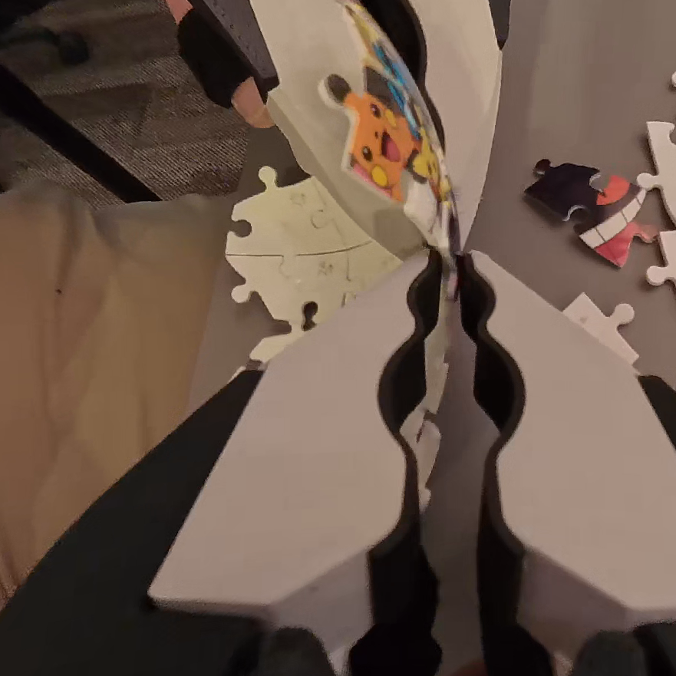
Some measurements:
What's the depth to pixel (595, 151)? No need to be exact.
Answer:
About 19 cm.
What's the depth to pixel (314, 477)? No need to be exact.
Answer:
About 8 cm.
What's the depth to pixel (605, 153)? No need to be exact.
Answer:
About 19 cm.
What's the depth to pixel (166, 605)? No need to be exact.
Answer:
About 7 cm.
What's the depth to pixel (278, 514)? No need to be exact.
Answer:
About 8 cm.
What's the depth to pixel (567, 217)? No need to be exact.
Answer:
About 18 cm.
